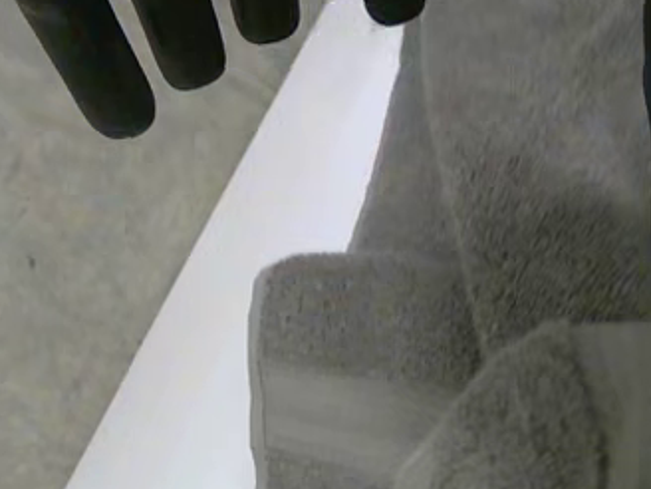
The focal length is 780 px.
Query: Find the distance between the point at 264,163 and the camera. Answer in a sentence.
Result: From the viewpoint of this photo, the point at 264,163 is 59.6 centimeters away.
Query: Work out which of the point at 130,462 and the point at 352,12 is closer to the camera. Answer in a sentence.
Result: In the depth comparison of the point at 130,462 and the point at 352,12, the closer one is the point at 130,462.
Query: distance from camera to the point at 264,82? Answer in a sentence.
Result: The point at 264,82 sits 65.1 centimeters from the camera.
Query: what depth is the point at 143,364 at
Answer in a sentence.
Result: The distance from the camera to the point at 143,364 is 59.1 centimeters.
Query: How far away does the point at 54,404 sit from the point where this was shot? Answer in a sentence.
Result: The point at 54,404 sits 59.7 centimeters from the camera.
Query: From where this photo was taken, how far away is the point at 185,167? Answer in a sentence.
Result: The estimated depth of the point at 185,167 from the camera is 62.8 centimeters.
